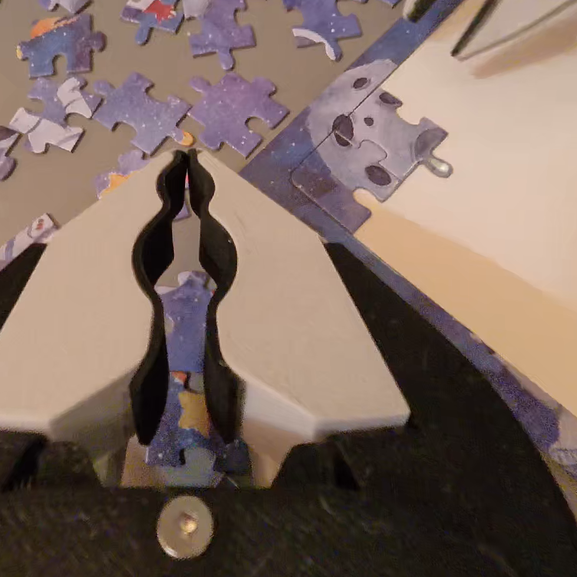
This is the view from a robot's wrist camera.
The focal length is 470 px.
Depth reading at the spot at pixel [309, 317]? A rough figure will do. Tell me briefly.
The spot at pixel [309, 317] has a depth from the camera of 8 cm.
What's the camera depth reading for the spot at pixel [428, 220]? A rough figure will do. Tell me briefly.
The distance from the camera to the spot at pixel [428, 220] is 18 cm.
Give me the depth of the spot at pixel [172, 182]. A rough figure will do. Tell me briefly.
In this image, the depth of the spot at pixel [172, 182] is roughly 11 cm.
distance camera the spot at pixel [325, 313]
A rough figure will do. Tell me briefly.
The range from the camera to the spot at pixel [325, 313] is 9 cm.
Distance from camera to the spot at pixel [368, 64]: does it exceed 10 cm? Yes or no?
Yes.
